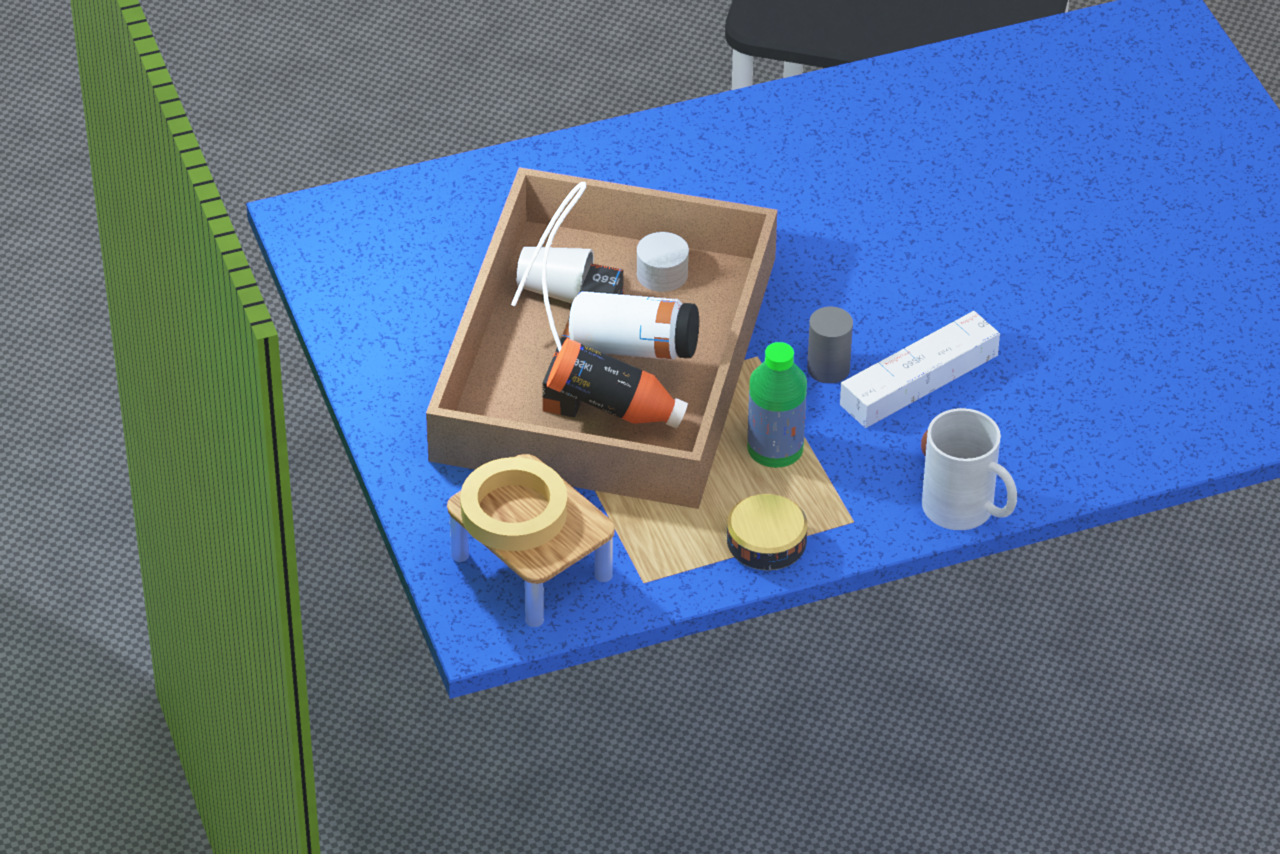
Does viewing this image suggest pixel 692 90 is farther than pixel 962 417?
Yes

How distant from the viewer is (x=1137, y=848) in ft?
16.504

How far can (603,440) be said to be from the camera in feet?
14.021

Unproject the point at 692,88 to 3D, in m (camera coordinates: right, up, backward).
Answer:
(0.079, 0.507, -6.021)

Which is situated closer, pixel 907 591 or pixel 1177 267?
pixel 1177 267

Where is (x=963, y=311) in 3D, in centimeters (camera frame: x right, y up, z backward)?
(36.4, 13.0, -452.2)

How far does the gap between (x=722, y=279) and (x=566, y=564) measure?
533 millimetres

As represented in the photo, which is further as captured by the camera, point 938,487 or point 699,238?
point 699,238

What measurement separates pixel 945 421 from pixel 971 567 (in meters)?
1.110

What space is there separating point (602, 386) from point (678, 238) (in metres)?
0.292

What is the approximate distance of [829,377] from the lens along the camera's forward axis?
14.548 ft

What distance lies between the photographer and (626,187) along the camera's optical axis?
4548 millimetres

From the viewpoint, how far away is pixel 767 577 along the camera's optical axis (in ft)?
13.916

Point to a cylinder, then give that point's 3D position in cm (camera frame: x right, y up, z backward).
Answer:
(662,261), at (2.5, 18.6, -451.5)

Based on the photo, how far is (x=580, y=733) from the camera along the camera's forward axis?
515.3 cm

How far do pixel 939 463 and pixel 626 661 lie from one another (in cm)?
109.4

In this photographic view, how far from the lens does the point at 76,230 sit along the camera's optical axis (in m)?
5.798

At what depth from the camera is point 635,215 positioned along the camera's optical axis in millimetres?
4568
